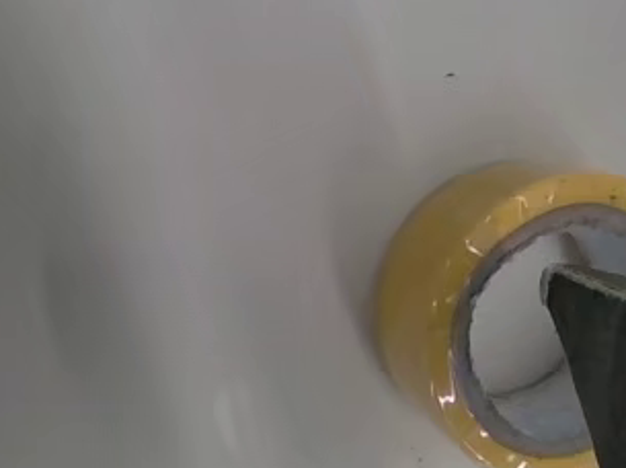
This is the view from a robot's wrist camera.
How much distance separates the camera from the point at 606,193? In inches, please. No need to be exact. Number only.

5

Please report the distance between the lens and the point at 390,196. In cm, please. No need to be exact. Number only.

12

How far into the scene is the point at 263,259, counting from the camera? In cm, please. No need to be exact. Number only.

12

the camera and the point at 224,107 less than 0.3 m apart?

yep

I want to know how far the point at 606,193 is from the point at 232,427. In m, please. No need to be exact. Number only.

0.06

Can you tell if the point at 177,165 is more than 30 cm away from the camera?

nope

